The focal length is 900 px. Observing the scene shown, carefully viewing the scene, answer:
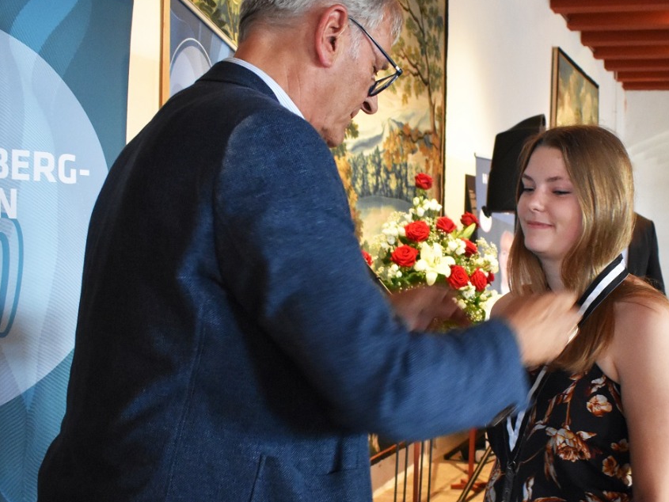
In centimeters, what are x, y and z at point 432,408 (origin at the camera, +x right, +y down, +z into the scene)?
(11, 18, 100)

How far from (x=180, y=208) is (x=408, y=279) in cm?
266

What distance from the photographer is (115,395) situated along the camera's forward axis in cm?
108

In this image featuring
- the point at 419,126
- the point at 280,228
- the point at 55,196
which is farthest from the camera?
the point at 419,126

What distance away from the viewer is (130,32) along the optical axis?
2.56 metres

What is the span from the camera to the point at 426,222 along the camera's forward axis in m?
3.70

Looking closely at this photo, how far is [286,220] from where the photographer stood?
995 mm

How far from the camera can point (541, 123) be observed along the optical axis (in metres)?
4.93

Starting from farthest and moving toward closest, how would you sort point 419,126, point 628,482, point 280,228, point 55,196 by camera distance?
point 419,126, point 55,196, point 628,482, point 280,228

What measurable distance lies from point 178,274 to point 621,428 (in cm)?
86

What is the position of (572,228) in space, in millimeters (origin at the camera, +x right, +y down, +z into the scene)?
(440, -42, 1637)

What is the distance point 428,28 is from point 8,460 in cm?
431

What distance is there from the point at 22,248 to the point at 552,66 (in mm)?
8155

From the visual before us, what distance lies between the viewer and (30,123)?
89.5 inches

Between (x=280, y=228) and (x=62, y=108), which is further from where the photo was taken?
(x=62, y=108)

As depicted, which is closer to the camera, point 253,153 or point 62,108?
point 253,153

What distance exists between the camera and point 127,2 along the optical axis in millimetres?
2561

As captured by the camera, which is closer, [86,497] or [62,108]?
[86,497]

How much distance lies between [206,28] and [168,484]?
2.00m

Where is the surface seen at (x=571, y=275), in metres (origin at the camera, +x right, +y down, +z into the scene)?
(0.44, 0.05, 1.63)

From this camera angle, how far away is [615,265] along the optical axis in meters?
1.59

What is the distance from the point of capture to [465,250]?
3.82 metres

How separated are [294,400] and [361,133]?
3.95 metres
